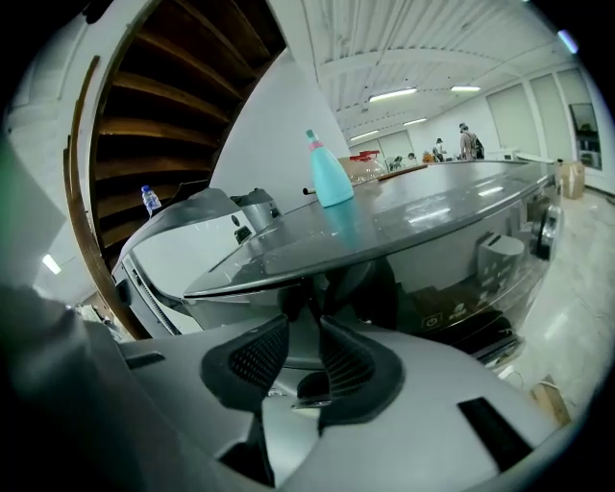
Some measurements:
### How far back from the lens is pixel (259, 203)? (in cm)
Roughly 108.8cm.

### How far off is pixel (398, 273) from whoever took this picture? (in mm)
Estimated at 94mm.

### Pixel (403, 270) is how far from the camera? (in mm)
92mm from the camera.

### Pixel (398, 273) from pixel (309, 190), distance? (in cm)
It comes to 69.1cm.

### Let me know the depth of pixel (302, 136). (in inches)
Roughly 50.7in from the viewpoint.

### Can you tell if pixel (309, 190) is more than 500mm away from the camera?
yes

